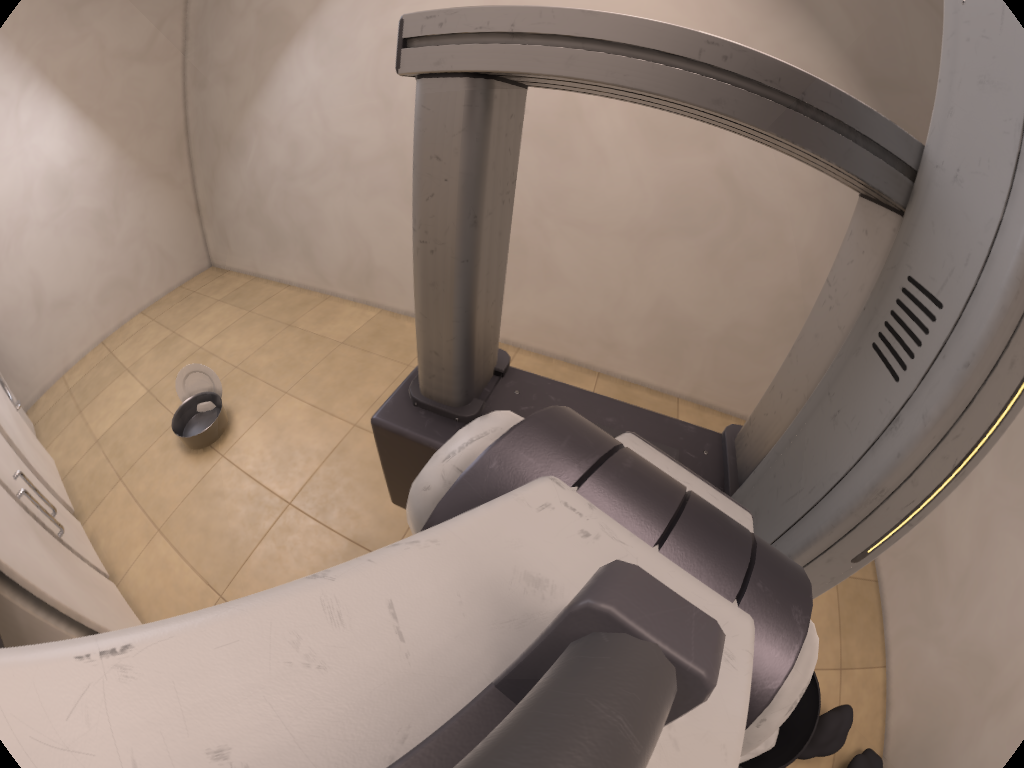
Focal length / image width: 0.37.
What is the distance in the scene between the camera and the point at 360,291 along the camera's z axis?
2.182 meters

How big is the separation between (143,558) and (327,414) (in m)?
1.062

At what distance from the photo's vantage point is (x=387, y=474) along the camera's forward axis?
0.417m

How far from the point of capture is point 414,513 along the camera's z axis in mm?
153

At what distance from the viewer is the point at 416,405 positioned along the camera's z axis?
0.378m

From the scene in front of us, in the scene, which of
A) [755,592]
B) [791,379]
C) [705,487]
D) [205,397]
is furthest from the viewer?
[205,397]

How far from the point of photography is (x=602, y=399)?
1.371 feet

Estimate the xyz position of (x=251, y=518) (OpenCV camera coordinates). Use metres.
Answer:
(-0.960, 0.496, 1.092)

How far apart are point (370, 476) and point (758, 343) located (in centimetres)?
179.9

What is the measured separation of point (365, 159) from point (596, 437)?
2.054 m

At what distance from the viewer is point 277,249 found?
2.209 metres

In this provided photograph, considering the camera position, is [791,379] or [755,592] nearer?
[755,592]

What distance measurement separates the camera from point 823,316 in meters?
0.239

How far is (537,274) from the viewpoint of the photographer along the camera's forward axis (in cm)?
173.3

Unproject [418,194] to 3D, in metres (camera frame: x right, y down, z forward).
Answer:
(-0.068, -0.138, 0.245)

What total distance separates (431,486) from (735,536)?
11.9 centimetres

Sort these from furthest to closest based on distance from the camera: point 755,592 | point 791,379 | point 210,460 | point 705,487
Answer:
1. point 210,460
2. point 791,379
3. point 705,487
4. point 755,592

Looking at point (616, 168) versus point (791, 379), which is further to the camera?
point (616, 168)

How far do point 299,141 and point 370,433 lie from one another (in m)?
1.761

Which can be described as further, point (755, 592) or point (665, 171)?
point (665, 171)

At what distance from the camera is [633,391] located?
1861 mm

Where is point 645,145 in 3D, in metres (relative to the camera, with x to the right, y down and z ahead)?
(0.524, -0.937, 1.206)

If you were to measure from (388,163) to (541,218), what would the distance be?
2.763 ft
